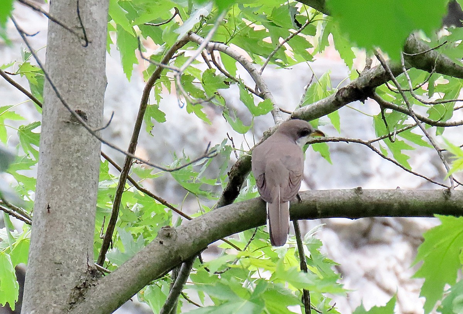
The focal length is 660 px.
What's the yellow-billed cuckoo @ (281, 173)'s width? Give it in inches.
Probably around 4.1 in.

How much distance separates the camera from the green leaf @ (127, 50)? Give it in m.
Roughly 1.430 m from the viewpoint.

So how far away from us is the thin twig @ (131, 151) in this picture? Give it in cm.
About 123.7 cm.

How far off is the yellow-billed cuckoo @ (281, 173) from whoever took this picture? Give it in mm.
1383 mm or so.

